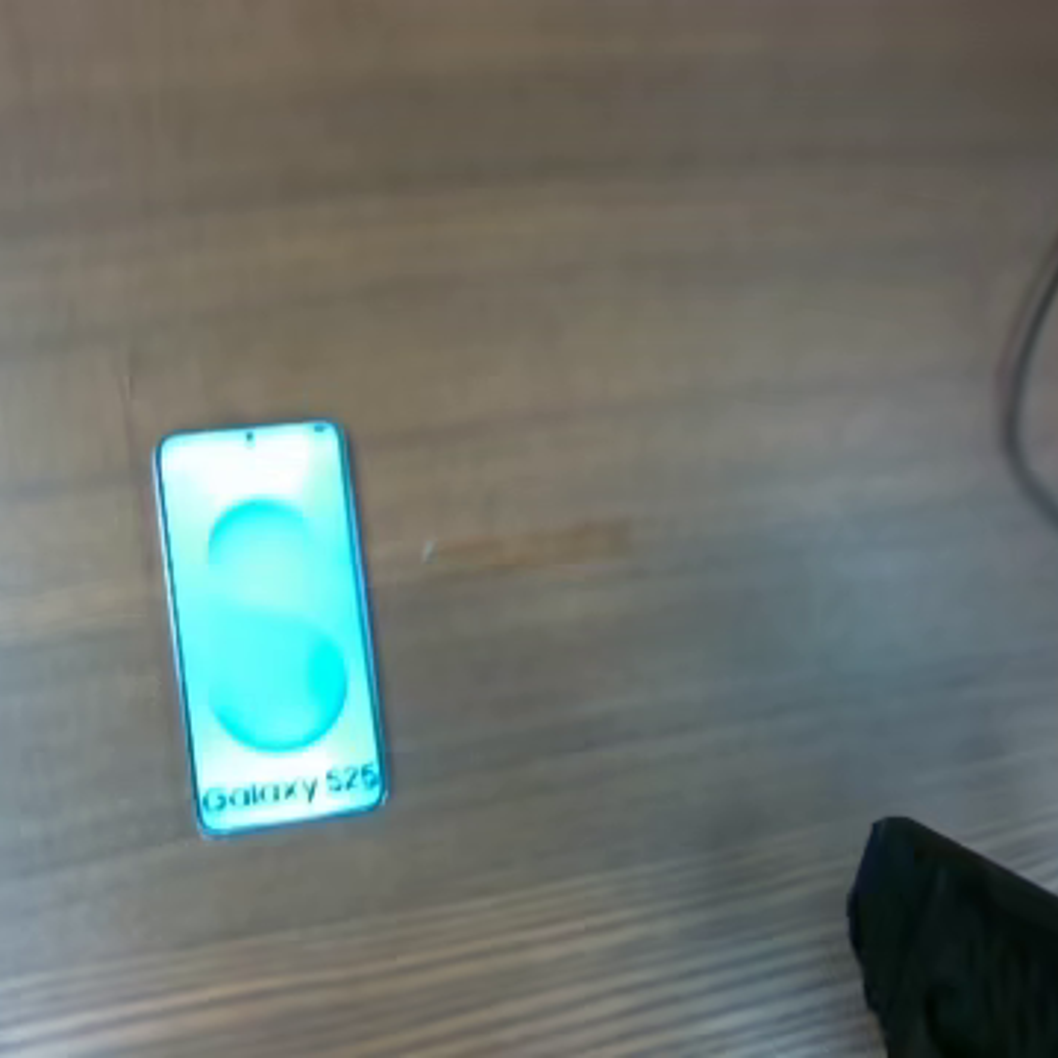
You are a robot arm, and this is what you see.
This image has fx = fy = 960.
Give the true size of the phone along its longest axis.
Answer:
145 mm
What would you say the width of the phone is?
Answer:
71 mm
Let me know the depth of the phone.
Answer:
350 mm
